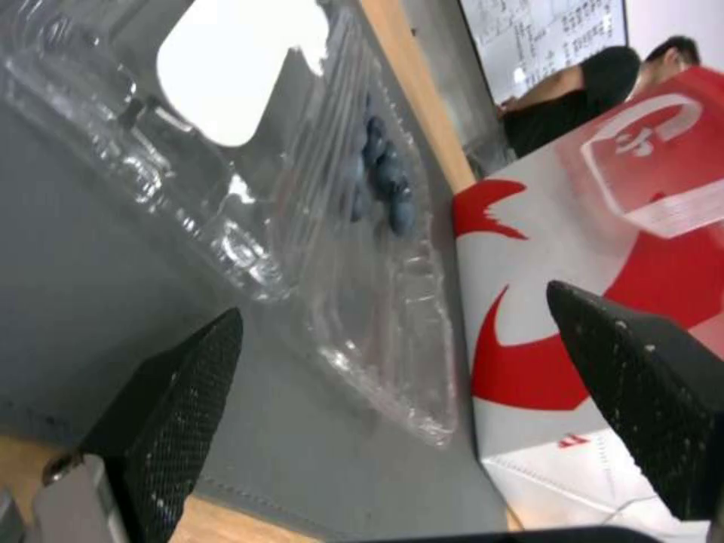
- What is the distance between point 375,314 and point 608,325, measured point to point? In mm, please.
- approx. 143 mm
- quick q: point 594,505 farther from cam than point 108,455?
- yes
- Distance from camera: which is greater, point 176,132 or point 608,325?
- point 176,132
